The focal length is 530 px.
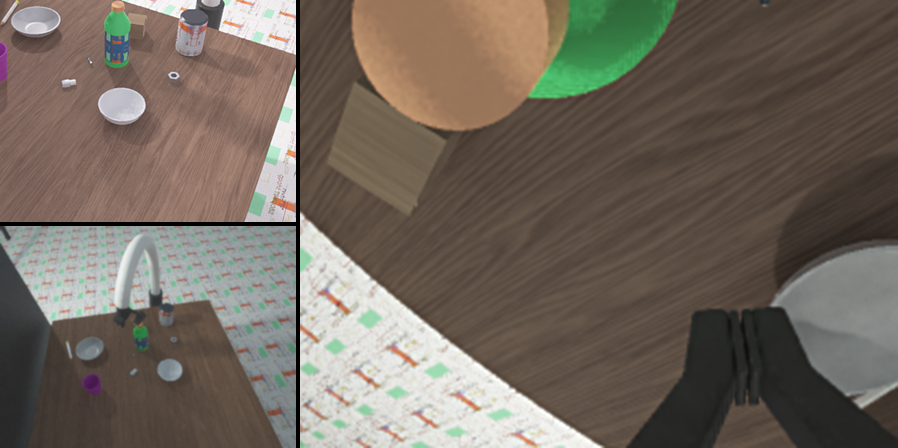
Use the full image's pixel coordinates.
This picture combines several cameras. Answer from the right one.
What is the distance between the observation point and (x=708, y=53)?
23.0cm

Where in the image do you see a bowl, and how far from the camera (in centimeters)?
(874, 311), 30.6 centimeters

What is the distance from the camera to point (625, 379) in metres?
0.380

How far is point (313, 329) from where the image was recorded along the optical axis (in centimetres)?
155.1

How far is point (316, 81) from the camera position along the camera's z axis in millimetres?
265

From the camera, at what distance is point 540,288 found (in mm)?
333

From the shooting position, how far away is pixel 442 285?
0.345 metres

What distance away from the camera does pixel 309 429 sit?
205.1 cm

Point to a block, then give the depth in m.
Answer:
[388, 148], 0.225 m

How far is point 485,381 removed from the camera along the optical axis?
155.7 centimetres
